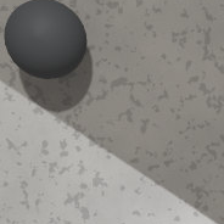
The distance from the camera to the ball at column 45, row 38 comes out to 23.1 centimeters.
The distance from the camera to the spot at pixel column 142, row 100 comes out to 26.7 centimeters.
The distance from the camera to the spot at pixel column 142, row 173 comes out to 27.1 centimeters.
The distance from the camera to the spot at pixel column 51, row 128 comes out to 27.5 centimeters.
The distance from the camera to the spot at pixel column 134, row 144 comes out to 27.0 centimeters.
